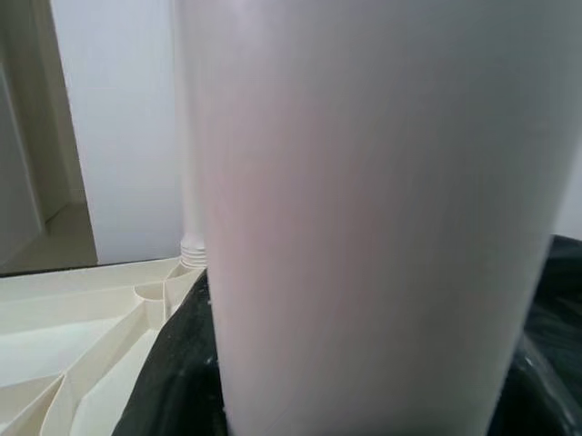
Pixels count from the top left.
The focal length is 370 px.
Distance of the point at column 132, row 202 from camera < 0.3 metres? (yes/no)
no
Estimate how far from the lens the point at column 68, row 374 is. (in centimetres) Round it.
31 centimetres
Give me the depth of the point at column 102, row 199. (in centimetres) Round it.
44 centimetres
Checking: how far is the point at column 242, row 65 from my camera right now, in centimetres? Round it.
5 centimetres
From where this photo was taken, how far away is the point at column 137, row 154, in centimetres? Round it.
43 centimetres
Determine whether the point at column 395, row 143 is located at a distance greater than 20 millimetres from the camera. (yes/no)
yes
